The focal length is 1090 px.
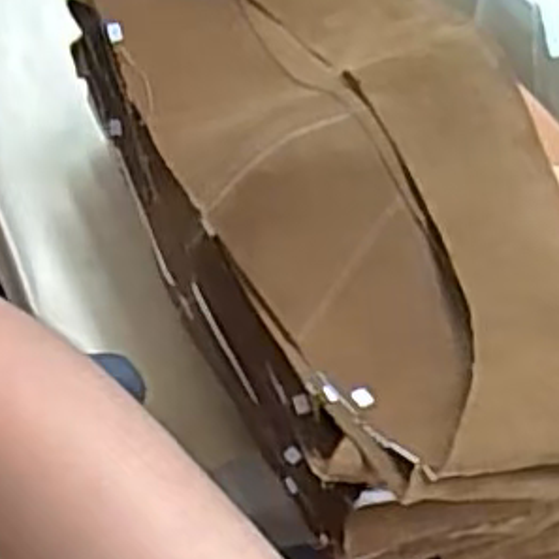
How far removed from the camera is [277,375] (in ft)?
1.389

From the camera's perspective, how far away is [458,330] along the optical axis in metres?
0.396

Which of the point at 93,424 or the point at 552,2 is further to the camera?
the point at 552,2

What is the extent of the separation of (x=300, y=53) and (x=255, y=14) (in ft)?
0.107

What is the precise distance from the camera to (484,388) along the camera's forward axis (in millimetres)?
360

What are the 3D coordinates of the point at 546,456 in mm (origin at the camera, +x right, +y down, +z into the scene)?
(83, 55, 340)

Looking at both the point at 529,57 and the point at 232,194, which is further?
the point at 529,57

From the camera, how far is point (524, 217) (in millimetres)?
417

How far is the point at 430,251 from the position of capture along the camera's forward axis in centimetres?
41.6

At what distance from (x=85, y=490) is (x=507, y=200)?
0.645 feet

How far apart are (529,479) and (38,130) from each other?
34.6cm

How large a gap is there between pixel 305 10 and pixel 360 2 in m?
0.025

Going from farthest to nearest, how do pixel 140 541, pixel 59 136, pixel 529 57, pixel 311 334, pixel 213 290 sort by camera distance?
pixel 59 136, pixel 529 57, pixel 213 290, pixel 311 334, pixel 140 541

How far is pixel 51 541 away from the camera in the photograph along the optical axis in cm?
33.5

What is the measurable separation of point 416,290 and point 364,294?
2.0cm

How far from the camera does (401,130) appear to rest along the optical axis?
0.430 metres

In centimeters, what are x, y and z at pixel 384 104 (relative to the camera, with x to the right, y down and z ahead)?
(4.1, -6.8, 42.9)

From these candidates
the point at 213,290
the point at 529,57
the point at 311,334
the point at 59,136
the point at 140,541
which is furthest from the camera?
the point at 59,136

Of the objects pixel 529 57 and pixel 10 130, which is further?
pixel 10 130

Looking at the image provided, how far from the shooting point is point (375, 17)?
48.0cm

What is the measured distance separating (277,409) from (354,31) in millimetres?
172

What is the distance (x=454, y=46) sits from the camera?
1.428 ft

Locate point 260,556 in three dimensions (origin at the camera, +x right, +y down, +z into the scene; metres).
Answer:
(-0.006, 0.086, 0.337)
